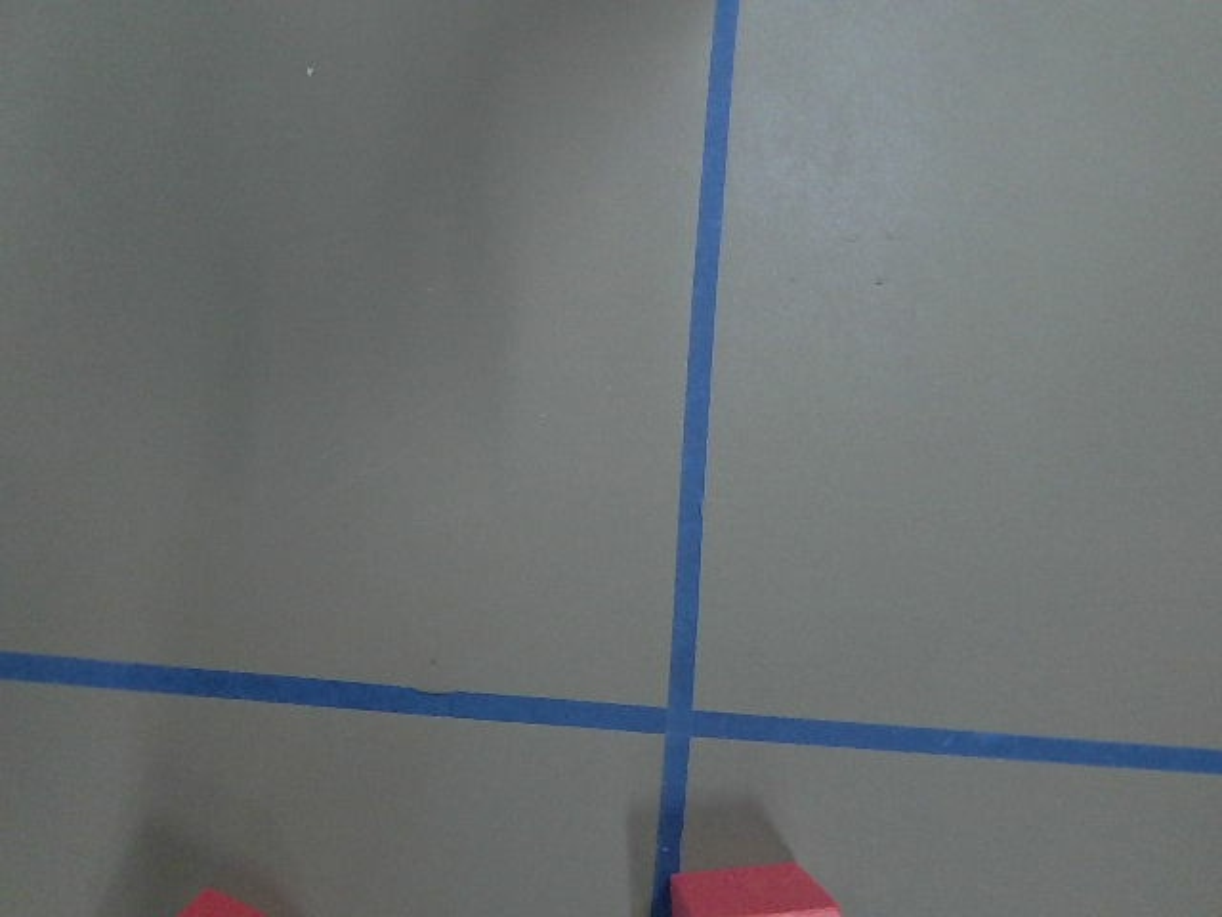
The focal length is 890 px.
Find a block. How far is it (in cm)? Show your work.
Position in the image: (778, 889)
Opposite edges: (673, 890), (825, 890)
Size in the image = 825 - 673 = 152 px
Physical size ≈ 5.5 cm
Distance from the camera = focal length * physical size / size in the image = 890 * 5.5 / 152 = 32.2 cm
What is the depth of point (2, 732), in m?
0.322
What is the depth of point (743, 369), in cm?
36.5
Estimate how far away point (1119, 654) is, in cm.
36.7
